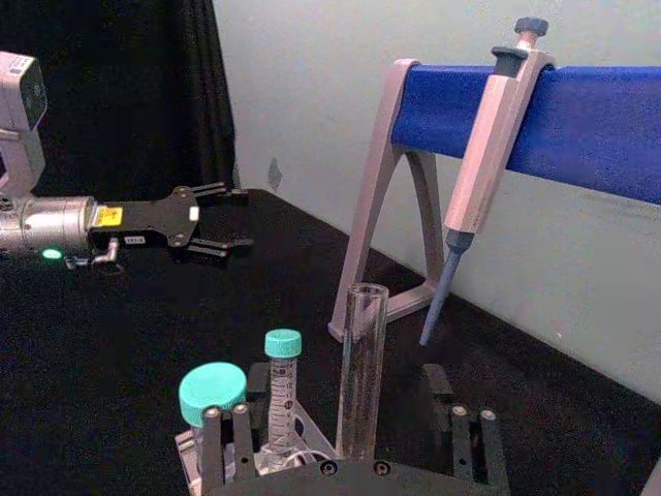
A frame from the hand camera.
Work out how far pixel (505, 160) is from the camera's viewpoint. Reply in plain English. Pixel (505, 160) sits 26.7 centimetres from the camera.
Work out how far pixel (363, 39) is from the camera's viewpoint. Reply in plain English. Pixel (363, 39) sits 53.9 centimetres from the camera.
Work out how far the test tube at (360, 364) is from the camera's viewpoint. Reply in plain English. The test tube at (360, 364) sits 17.5 centimetres from the camera.
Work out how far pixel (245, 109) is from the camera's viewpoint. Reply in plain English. Pixel (245, 109) sits 89.5 centimetres from the camera.
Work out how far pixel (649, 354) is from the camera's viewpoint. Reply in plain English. Pixel (649, 354) sits 34.9 centimetres from the camera.
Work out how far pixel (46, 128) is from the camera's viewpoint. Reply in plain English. Pixel (46, 128) sits 83.0 centimetres from the camera.
